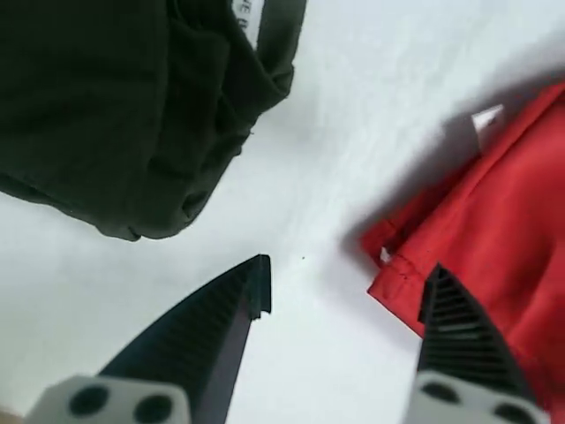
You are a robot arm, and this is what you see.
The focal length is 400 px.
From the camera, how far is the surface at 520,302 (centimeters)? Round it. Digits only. 17
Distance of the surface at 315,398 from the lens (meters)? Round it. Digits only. 0.20
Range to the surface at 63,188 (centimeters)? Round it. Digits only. 15
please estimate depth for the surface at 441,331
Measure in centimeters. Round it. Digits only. 10
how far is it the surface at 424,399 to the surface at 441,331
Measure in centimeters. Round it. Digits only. 3
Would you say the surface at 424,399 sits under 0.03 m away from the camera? No.
